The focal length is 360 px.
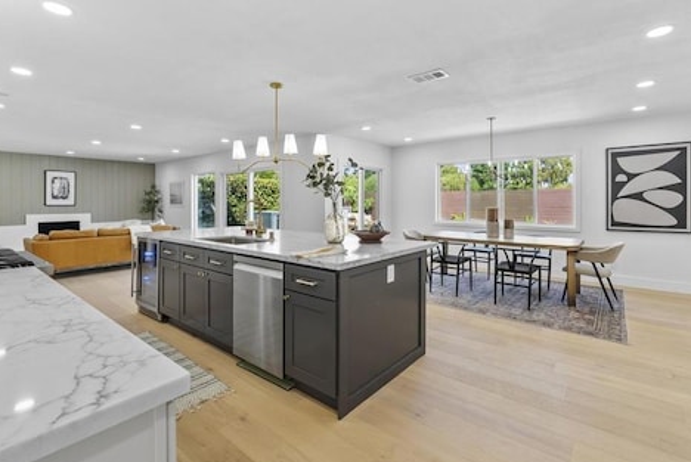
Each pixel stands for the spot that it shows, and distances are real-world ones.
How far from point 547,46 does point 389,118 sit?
2589 millimetres

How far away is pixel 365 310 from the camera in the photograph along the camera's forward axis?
2.31 metres

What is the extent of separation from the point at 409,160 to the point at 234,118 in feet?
12.0

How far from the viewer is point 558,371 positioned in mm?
2630

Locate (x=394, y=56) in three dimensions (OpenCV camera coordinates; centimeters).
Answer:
(42, -146, 291)

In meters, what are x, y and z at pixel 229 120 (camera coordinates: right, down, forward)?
(-1.64, -1.61, 5.22)

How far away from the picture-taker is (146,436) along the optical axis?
0.77 metres

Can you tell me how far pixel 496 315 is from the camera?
389 cm

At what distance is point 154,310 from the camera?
400 centimetres

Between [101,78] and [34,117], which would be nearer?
[101,78]

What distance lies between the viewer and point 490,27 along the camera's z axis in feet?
7.78

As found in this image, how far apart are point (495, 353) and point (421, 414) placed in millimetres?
1085

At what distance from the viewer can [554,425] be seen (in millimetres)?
2032

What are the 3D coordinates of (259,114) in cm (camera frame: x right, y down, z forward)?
(-114, -159, 487)

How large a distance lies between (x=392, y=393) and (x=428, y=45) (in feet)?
8.33

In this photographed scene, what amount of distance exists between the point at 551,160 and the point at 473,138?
53.5 inches

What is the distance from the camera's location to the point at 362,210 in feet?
24.0

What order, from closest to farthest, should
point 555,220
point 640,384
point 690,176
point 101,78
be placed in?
point 640,384, point 101,78, point 690,176, point 555,220

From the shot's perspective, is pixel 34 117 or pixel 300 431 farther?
pixel 34 117

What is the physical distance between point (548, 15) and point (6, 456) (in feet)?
9.81

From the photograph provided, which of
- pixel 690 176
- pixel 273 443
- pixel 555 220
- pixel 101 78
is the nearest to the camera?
pixel 273 443

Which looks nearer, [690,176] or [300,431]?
[300,431]

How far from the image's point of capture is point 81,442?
0.71 m
